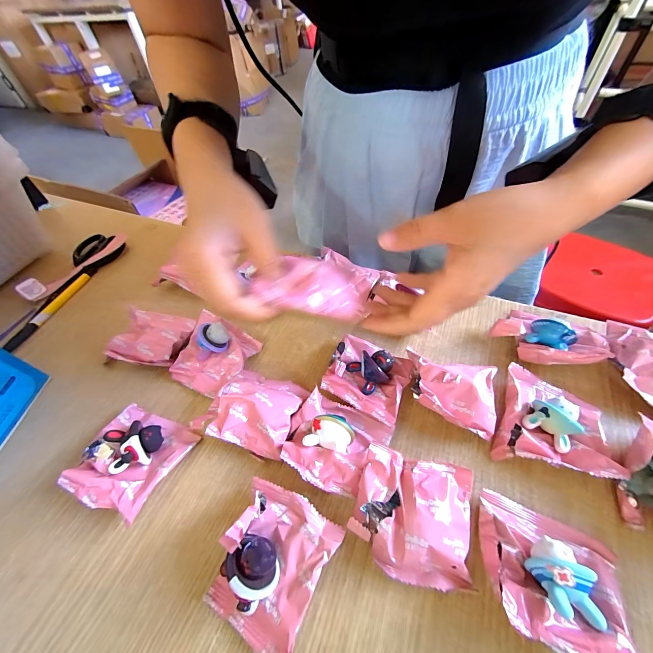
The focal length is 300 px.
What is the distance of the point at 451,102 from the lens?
0.909ft

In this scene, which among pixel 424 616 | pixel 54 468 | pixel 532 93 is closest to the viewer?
pixel 424 616

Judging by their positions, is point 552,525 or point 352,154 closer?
point 552,525

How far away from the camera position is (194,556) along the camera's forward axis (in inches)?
8.05

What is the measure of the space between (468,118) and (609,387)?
0.877 ft

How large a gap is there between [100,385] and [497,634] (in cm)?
36.3

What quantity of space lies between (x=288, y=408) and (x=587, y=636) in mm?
206

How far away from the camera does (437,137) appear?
0.960 feet

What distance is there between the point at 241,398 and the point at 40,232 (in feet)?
1.337

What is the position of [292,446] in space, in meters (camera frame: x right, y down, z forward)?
(-0.025, 0.088, 0.220)

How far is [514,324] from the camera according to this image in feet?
0.894

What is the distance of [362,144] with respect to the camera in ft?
1.062

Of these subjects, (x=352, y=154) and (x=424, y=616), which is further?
(x=352, y=154)

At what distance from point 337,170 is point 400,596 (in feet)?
1.293

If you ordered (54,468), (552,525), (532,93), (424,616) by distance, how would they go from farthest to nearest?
(532,93)
(54,468)
(552,525)
(424,616)

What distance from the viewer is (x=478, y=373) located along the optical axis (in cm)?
24.0

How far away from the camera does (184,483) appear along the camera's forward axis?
23.3 centimetres

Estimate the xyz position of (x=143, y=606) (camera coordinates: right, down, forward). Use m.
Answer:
(-0.116, 0.178, 0.191)

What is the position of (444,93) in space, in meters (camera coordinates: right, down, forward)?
(0.108, -0.215, 0.276)

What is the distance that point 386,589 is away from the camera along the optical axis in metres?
0.187

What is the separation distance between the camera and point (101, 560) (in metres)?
0.207

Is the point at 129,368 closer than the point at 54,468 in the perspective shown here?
No

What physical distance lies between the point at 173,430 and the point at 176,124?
246 mm
